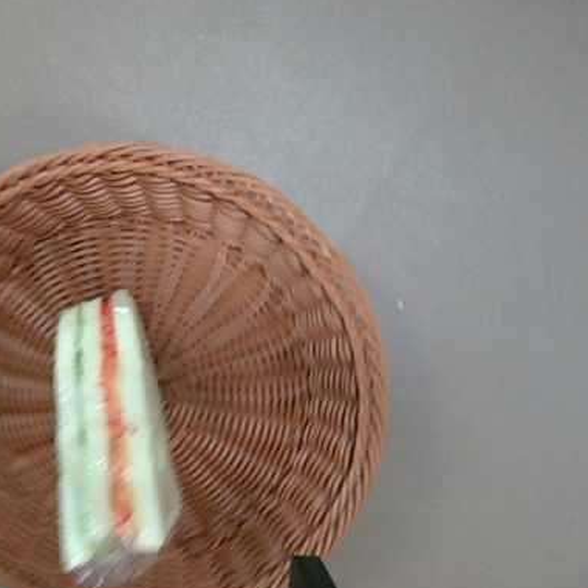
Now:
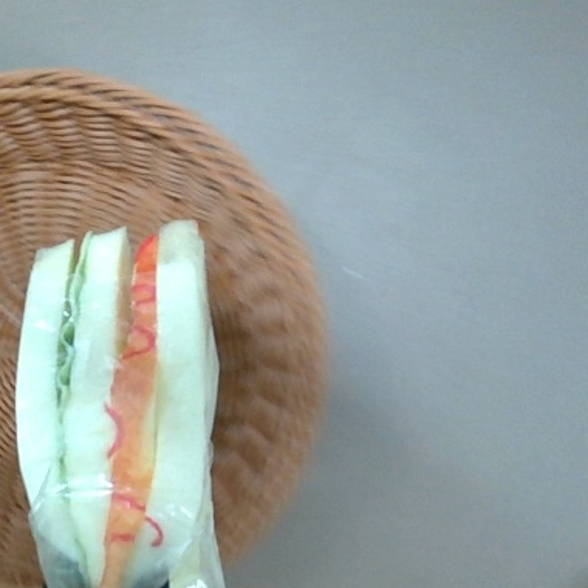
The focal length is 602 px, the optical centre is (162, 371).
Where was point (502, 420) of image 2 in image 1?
[542, 428]
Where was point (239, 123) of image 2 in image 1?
[287, 172]
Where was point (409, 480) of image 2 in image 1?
[458, 487]
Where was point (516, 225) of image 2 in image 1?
[548, 251]
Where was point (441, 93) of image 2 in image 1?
[475, 136]
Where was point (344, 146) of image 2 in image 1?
[386, 188]
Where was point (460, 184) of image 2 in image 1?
[495, 218]
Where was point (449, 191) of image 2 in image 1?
[485, 224]
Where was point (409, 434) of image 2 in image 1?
[456, 446]
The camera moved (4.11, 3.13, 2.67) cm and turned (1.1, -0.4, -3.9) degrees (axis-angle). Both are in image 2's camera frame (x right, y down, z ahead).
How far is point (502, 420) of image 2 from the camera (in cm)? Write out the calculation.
Match in image 1: (542, 428)
Lens distortion: small
Without the rotation = (542, 428) rotated by (-1.1, 0.4, 3.9) degrees = (544, 466)
Shift in y = 466 - 420 = 46 px
Pixels from centre = 466 - 371 = 95 px
Depth = (focal length * move down - pixels from centre * move ahead) / shift = (602 * 3.13 - 95 * 2.67) / 46 = (1884.26 - 253.65) / 46 = 1630.61 / 46 = 35.4 cm
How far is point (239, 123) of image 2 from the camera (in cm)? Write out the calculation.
Match in image 1: (287, 172)
Lens distortion: small
Without the rotation = (287, 172) rotated by (-1.1, 0.4, 3.9) degrees = (303, 193)
Shift in y = 193 - 123 = 70 px
Pixels from centre = 193 - 371 = -178 px
Depth = (focal length * move down - pixels from centre * move ahead) / shift = (602 * 3.13 - (-178) * 2.67) / 70 = (1884.26 - (-475.26)) / 70 = 2359.52 / 70 = 33.7 cm
